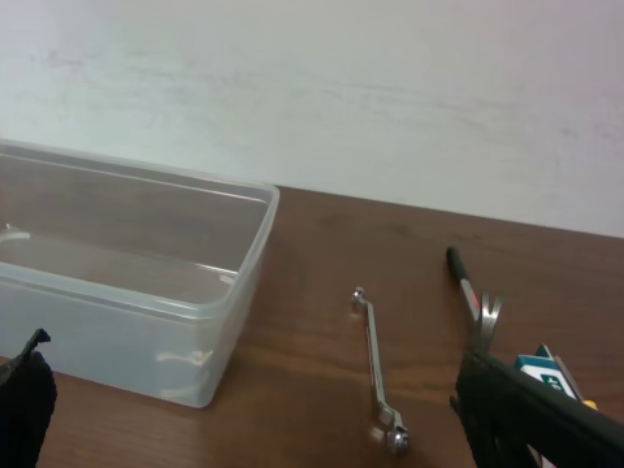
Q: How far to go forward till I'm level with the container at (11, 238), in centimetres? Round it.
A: 33 cm
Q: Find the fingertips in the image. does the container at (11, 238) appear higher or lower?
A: Higher
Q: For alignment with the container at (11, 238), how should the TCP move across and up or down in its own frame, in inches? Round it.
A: Left: 10 in and down: 5 in
